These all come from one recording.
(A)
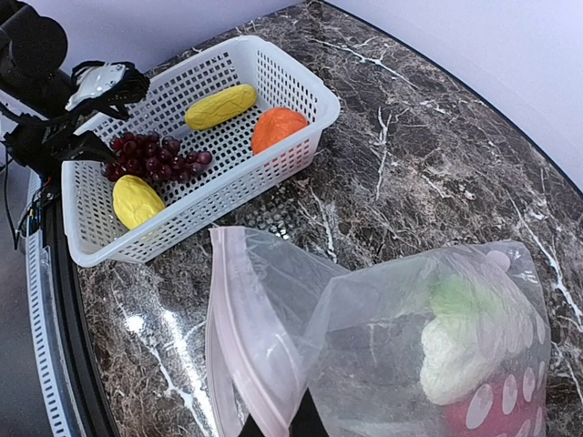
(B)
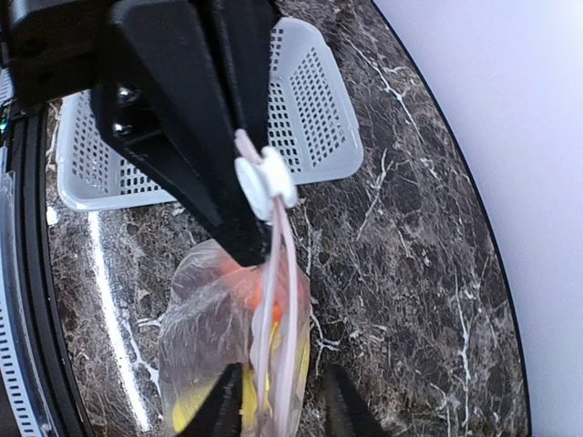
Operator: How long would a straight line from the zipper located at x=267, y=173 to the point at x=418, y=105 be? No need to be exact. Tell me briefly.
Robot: approx 0.57m
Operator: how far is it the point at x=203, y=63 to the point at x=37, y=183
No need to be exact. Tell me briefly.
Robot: Somewhere around 0.45m.
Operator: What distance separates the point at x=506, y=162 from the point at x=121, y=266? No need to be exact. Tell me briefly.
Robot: It's about 0.63m.
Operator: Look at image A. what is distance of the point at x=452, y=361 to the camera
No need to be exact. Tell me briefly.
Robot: That's 0.22m.
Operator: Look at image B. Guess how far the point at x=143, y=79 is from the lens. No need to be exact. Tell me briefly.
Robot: It's 0.06m away.
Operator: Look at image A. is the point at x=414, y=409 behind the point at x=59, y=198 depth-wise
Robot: Nope.
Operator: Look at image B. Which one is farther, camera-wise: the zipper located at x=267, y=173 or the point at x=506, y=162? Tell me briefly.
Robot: The point at x=506, y=162 is farther.
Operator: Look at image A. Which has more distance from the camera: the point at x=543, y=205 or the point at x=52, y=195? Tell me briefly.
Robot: The point at x=52, y=195 is farther.
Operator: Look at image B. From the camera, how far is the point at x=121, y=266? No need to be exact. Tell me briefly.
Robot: 0.36m or so.
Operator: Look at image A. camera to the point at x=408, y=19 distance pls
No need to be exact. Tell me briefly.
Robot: 0.50m or so.
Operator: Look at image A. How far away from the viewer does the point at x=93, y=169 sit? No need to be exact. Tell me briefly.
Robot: Roughly 0.42m.
